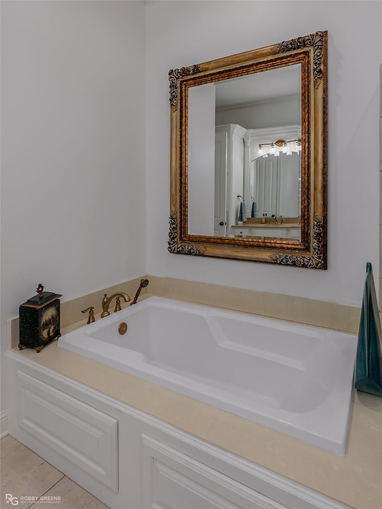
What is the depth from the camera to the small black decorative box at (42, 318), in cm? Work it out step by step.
Opposite edges: (40, 283), (38, 352)
Physical size across the view ≈ 34.3 cm
Size in the image = √((40 - 38)² + (352 - 283)²) = 69 px
Focal length ≈ 310 px
Depth = focal length × physical size / size in the image = 310 × 34.3 / 69 = 154.1 cm
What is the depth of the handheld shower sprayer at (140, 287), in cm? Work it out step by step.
Opposite edges: (146, 278), (134, 304)
Physical size across the view ≈ 18.9 cm
Size in the image = √((146 - 134)² + (304 - 278)²) = 29 px
Depth = focal length × physical size / size in the image = 310 × 18.9 / 29 = 202.0 cm
